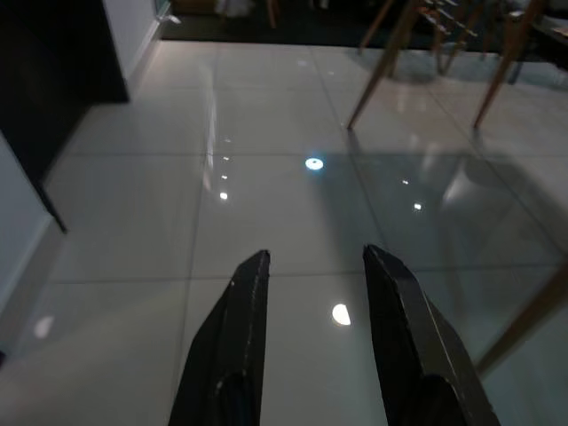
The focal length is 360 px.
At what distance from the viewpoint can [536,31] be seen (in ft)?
2.780

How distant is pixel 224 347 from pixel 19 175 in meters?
0.888

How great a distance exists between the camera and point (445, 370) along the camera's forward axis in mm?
65

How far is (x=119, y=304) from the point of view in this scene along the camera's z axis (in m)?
0.798

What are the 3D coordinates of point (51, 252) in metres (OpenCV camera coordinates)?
(-0.554, 0.089, 0.854)

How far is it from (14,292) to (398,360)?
35.17 inches

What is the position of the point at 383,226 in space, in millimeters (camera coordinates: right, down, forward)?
(272, 34, 1019)

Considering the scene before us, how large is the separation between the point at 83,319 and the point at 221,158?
0.612 metres

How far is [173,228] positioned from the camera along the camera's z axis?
95.0 centimetres

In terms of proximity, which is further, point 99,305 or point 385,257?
point 99,305

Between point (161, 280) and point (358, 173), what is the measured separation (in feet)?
2.252

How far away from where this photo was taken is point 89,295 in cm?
80.7

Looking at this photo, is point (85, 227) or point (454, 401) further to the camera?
point (85, 227)

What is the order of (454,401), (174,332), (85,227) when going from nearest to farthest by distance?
(454,401) < (174,332) < (85,227)

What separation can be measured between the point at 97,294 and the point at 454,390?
0.886m

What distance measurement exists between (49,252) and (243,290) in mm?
935

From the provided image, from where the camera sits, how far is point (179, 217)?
0.977m

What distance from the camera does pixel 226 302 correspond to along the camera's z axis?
3.29 inches

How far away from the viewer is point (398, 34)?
1121mm

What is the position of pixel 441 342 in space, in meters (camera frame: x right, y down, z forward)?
(0.030, 0.025, 0.070)

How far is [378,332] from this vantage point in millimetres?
87

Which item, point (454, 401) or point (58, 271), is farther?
point (58, 271)

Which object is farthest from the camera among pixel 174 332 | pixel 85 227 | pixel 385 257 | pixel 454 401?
pixel 85 227
